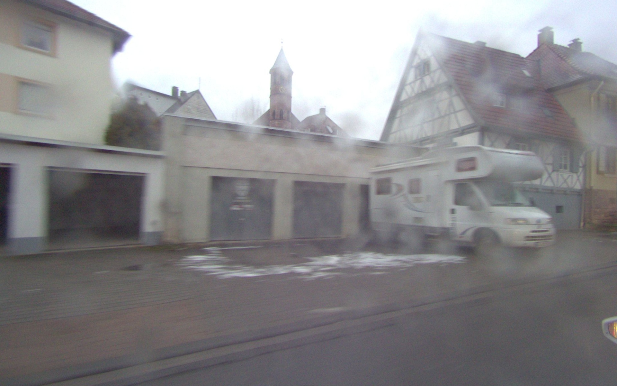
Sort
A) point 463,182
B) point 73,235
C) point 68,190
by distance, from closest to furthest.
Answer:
point 463,182, point 73,235, point 68,190

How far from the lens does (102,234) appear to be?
35.9 ft

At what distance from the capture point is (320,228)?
12.8m

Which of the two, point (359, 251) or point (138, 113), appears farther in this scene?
point (138, 113)

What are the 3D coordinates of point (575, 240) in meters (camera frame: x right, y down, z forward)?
(9.26, 1.51, 11.07)

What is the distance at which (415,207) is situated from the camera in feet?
34.2

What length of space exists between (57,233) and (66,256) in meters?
4.78

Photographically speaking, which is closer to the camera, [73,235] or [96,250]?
[96,250]

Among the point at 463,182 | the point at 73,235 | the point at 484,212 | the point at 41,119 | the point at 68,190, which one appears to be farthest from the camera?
the point at 41,119

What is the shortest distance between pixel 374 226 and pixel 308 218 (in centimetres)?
260

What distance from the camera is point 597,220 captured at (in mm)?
17315

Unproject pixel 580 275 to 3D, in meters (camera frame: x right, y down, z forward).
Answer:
(5.38, 1.53, 6.32)

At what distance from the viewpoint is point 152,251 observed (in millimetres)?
9296

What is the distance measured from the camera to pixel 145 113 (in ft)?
52.5

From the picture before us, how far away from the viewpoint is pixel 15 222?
7616 mm

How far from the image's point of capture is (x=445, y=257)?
7578mm

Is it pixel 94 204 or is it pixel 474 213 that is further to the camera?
pixel 94 204

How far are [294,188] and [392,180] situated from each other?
370 cm

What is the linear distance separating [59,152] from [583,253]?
14.0 m

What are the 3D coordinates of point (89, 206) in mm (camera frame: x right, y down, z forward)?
(-9431, 479, 13483)

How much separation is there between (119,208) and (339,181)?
9.98 meters

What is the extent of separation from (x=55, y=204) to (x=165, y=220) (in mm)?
6379

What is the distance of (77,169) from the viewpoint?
852 cm
